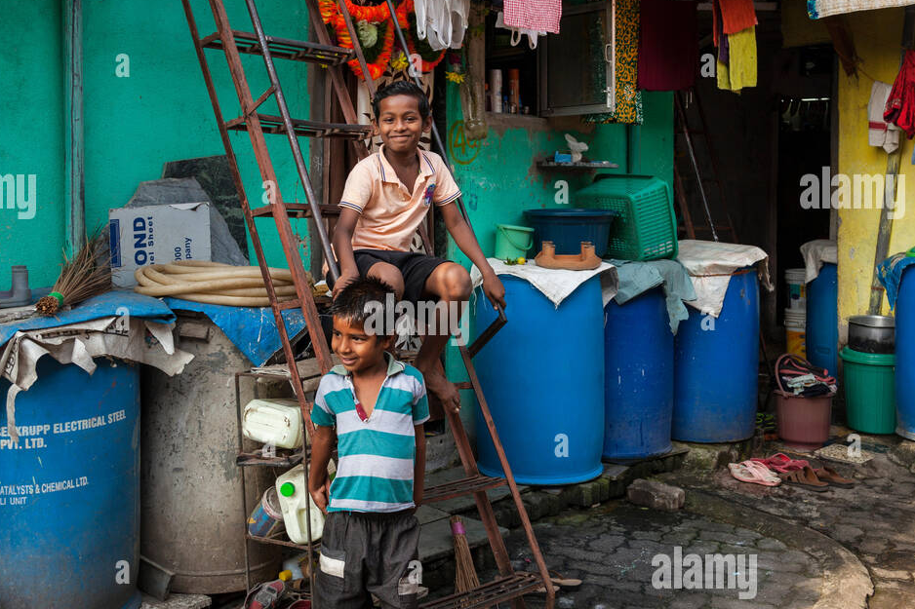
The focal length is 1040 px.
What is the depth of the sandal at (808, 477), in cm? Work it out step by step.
Opposite edges: (784, 474), (829, 487)
True size ≈ 34.2 cm
Size in pixels = √((829 − 784)² + (487 − 474)²) = 47 px
Depth = focal length × true size / size in pixels = 1040 × 34.2 / 47 = 756.8 cm
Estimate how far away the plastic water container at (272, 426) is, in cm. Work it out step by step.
Opposite edges: (241, 423), (302, 423)
True size ≈ 26.8 cm
Size in pixels = 302 − 241 = 61 px
Depth = focal length × true size / size in pixels = 1040 × 26.8 / 61 = 456.9 cm
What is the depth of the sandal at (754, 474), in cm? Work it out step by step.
Opposite edges: (728, 467), (780, 477)
True size ≈ 38.6 cm
Size in pixels = √((780 − 728)² + (477 − 467)²) = 53 px
Depth = focal length × true size / size in pixels = 1040 × 38.6 / 53 = 757.4 cm
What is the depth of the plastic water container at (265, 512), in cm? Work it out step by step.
Opposite edges: (269, 487), (269, 537)
True size ≈ 22.4 cm
Size in pixels = 537 − 487 = 50 px
Depth = focal length × true size / size in pixels = 1040 × 22.4 / 50 = 465.9 cm
